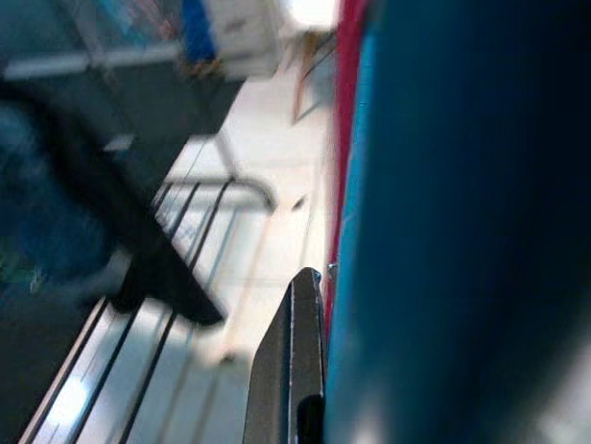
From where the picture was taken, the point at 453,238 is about 60 mm away.
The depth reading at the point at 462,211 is 59 mm.
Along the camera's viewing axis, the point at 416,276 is 63 mm out.
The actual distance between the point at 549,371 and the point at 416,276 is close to 28 mm.
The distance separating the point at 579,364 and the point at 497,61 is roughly 52 mm.
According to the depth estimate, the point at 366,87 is 66 mm from the camera.
